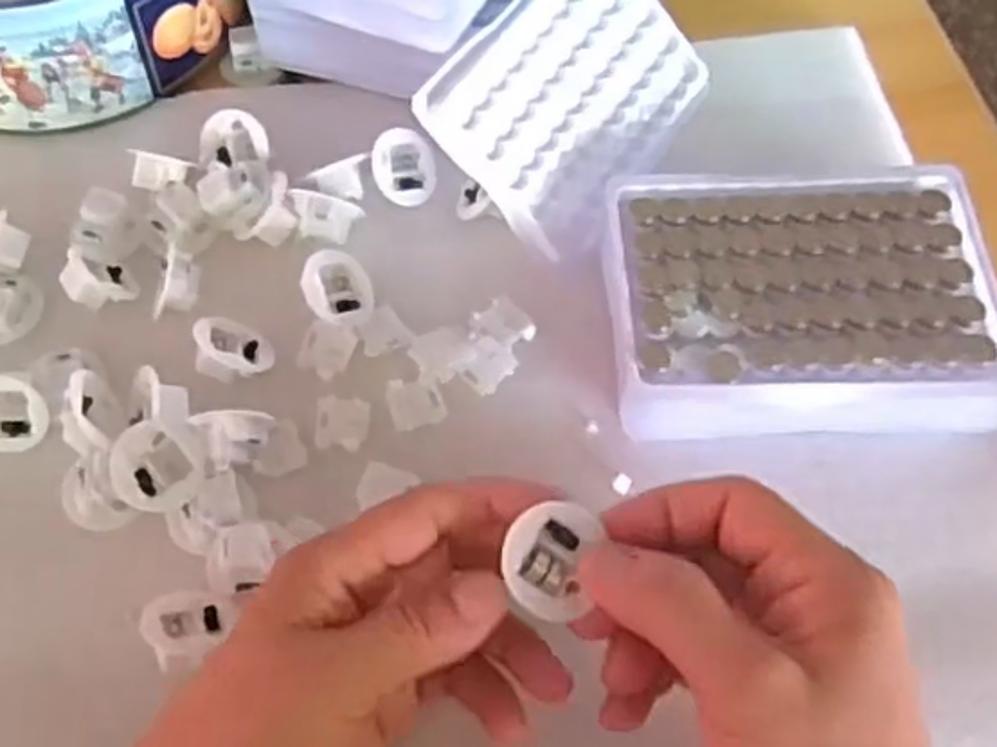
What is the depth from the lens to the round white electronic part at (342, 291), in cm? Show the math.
Opposite edges: (337, 249), (337, 325)
Actual size across the view ≈ 3.0 cm
Size in the image = 325 - 249 = 76 px
Focal length ≈ 1050 px
Depth = focal length × actual size / size in the image = 1050 × 3.0 / 76 = 41.4 cm
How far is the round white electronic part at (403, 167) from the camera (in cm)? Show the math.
Opposite edges: (403, 127), (403, 207)
Actual size across the view ≈ 3.4 cm
Size in the image = 207 - 127 = 80 px
Depth = focal length × actual size / size in the image = 1050 × 3.4 / 80 = 44.6 cm
